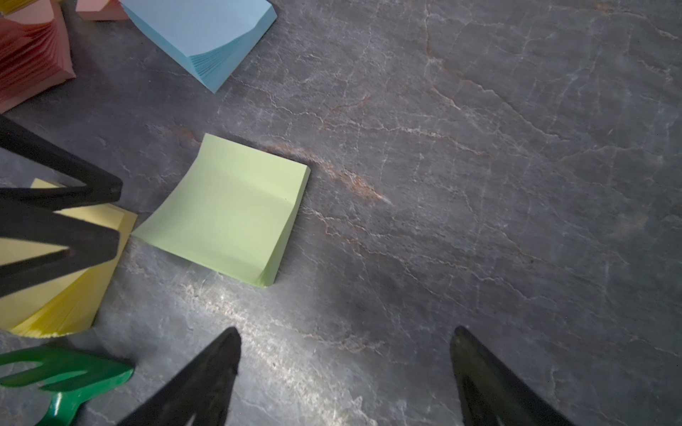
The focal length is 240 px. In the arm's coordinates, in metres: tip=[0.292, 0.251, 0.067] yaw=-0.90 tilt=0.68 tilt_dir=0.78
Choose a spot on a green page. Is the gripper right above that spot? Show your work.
Green page: pixel (223, 220)
Spot straight below the gripper: (351, 314)
Offset right in the image ≈ -0.088 m
Offset up in the image ≈ 0.055 m
Image right, in the arm's axes = (cos(yaw), sin(yaw)) = (cos(-0.90), sin(-0.90)) = (0.622, -0.783)
Image up, in the arm's axes = (-sin(yaw), cos(yaw)) = (0.783, 0.622)
Move = offset right * image right + offset up * image up = -0.088 * (0.622, -0.783) + 0.055 * (0.783, 0.622) = (-0.012, 0.103) m
Goal = tip + move = (0.292, 0.251) + (-0.012, 0.103) = (0.280, 0.354) m
Distance to move = sqrt((-0.012)^2 + 0.103^2) = 0.104 m
Lined up (within 0.02 m)? 0.104 >= 0.02, so no
